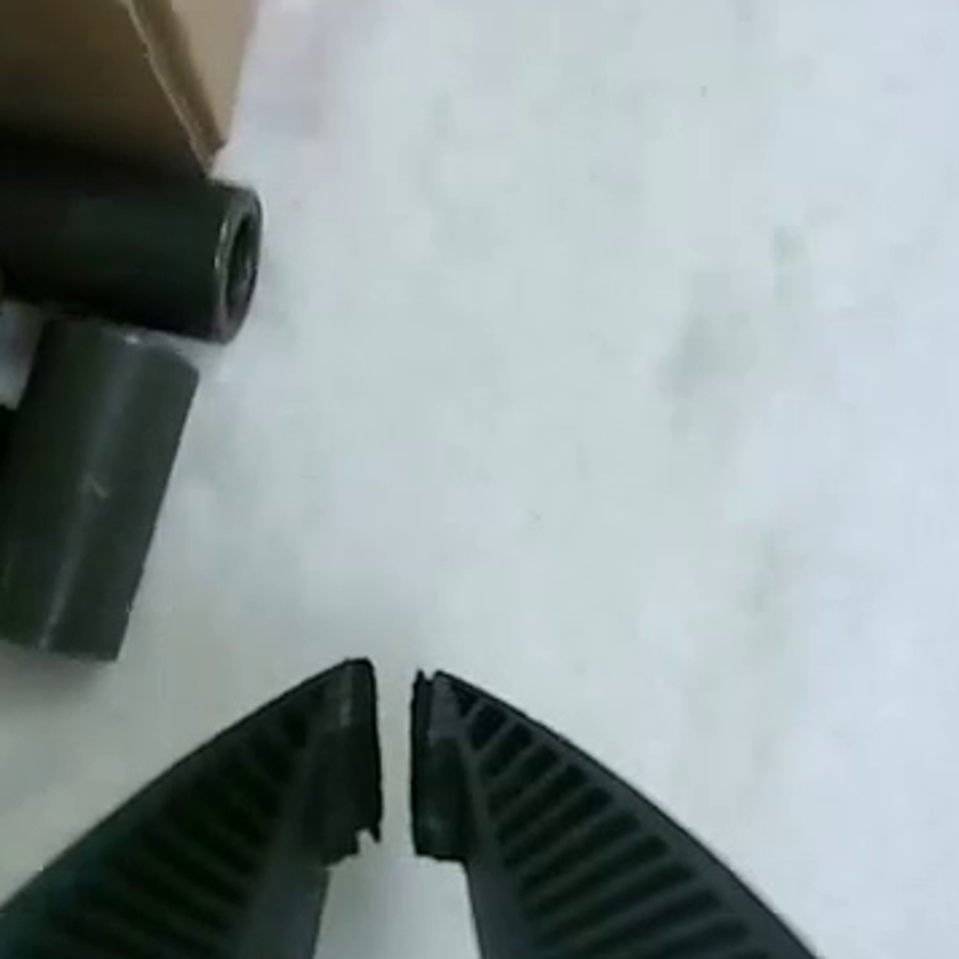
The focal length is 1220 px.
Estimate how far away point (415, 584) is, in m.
0.145
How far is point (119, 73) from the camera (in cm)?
12.6
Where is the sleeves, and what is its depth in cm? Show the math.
Position in the image: (81, 487)
Endpoints: (32, 647), (126, 333)
Size in pixels = √((126 − 32)² + (647 − 333)²) = 328 px
Actual size ≈ 3.5 cm
Depth = focal length × actual size ÷ size in pixels = 1220 × 3.5 ÷ 328 = 13.0 cm
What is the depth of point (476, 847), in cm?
10.4
